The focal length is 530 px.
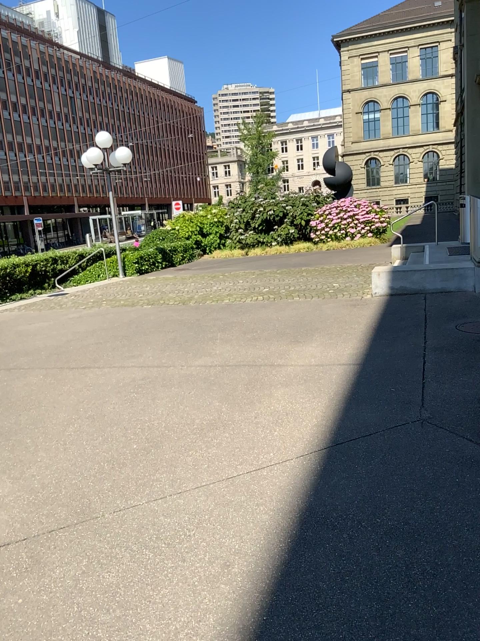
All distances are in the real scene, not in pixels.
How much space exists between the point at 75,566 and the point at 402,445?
2004 millimetres

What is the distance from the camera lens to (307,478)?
306 centimetres

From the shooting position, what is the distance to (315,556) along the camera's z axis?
2.38m

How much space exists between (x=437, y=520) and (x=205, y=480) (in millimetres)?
1287

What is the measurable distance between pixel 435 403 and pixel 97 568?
2633 mm

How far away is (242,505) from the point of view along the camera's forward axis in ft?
9.30

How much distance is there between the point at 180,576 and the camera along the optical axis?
2336 mm

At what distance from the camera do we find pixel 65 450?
3.71 meters

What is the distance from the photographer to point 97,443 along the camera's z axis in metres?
3.78

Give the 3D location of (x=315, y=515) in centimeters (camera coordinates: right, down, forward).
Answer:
(38, 102, 268)

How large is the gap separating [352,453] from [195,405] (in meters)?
1.54

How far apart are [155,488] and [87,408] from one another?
1710mm

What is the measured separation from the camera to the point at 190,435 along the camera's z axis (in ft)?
12.5

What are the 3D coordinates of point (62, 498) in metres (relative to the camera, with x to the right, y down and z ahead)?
(-1.01, 1.06, 3.05)

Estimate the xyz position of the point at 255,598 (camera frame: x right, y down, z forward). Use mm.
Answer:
(65, 1152, 2160)

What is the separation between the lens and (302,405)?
418cm

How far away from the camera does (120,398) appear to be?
188 inches

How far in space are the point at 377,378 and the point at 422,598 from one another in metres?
2.67
